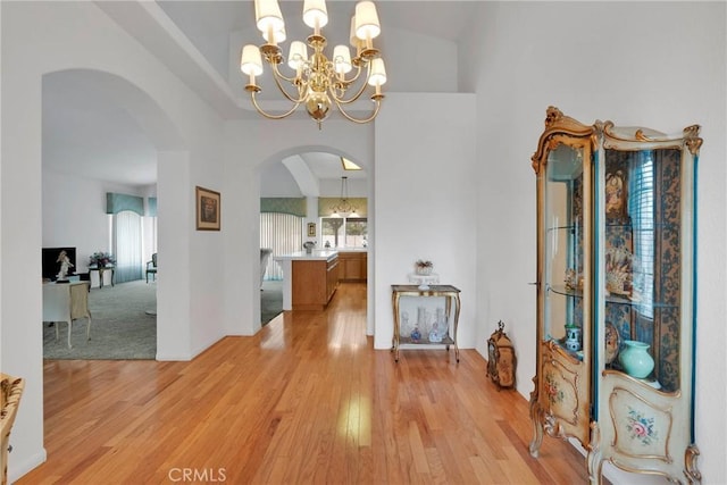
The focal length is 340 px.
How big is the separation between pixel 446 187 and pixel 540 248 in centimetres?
211

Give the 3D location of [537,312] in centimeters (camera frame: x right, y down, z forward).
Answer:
(100, 40, 196)

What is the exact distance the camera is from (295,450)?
2086mm

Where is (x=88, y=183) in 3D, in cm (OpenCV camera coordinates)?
(-709, -152, 879)

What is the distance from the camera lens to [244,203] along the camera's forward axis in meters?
4.59

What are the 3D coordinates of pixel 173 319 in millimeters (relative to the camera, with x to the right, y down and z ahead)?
(-2021, 820, 3629)

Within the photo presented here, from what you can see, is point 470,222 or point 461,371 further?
point 470,222

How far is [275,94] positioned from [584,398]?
4601mm

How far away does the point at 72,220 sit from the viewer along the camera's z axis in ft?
27.2

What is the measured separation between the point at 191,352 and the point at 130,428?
1373 mm

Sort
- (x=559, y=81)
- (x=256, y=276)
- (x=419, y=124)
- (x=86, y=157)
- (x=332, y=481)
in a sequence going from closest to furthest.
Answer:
(x=332, y=481) < (x=559, y=81) < (x=419, y=124) < (x=256, y=276) < (x=86, y=157)

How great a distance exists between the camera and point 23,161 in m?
1.86

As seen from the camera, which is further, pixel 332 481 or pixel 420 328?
pixel 420 328

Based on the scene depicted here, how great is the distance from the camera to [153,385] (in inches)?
119

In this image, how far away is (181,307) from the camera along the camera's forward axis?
362cm

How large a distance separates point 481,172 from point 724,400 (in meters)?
2.86

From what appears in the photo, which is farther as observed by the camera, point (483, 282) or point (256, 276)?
point (256, 276)

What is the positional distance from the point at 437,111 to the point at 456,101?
0.25 metres

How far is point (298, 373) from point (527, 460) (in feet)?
6.75

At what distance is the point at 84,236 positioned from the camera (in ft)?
28.5

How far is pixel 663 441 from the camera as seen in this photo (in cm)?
144

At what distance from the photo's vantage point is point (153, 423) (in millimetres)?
2412

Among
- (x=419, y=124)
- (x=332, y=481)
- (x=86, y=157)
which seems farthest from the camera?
(x=86, y=157)
